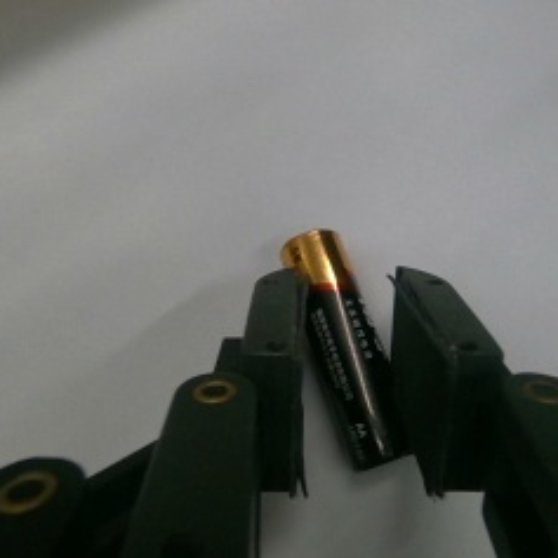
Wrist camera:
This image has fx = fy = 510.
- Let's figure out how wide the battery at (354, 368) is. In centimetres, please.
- 1.2 centimetres
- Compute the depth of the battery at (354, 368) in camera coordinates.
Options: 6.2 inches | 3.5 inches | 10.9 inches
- 3.5 inches
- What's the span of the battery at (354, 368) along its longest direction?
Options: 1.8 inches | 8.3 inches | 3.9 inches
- 1.8 inches
